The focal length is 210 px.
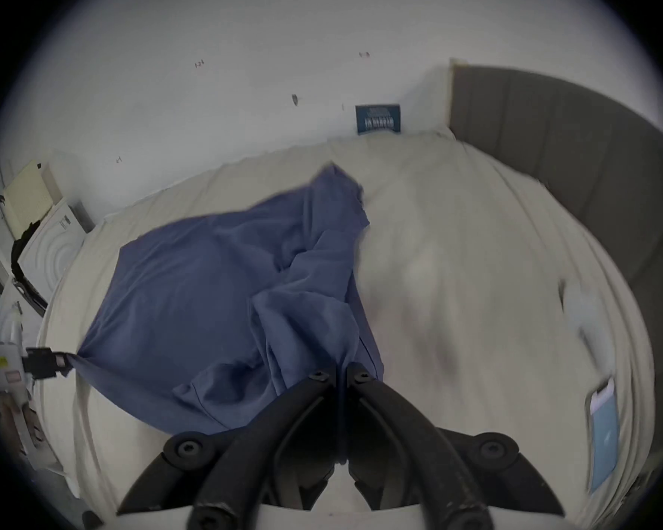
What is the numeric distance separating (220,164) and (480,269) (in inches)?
39.02

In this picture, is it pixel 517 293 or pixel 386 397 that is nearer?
pixel 386 397

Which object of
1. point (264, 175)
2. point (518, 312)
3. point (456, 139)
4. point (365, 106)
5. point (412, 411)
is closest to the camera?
point (412, 411)

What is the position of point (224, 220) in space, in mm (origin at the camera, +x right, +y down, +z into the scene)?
(-181, -76, 327)

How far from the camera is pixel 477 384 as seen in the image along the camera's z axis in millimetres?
133

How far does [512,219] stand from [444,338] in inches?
9.50

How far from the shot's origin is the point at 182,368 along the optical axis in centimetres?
17.5

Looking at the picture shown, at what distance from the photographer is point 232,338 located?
0.629 feet

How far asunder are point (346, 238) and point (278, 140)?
73.9 centimetres

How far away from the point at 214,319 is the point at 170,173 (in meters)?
0.997

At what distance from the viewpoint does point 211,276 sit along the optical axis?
256 millimetres

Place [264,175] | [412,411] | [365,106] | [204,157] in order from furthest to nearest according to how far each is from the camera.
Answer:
[204,157]
[365,106]
[264,175]
[412,411]

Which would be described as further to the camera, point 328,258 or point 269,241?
point 269,241

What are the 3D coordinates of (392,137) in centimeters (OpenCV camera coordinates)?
(19.8, -42.9, 61.1)

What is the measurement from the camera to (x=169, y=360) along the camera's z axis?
0.182 metres

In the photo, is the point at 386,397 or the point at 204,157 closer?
the point at 386,397

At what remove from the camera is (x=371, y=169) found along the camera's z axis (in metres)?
0.417

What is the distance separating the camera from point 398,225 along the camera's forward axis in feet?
0.906

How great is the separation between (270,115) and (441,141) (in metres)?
0.627

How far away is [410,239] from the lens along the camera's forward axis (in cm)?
25.4

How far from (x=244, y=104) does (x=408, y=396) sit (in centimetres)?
96.8

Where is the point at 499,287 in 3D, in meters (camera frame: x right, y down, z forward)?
(0.185, 0.023, 0.186)

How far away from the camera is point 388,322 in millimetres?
190
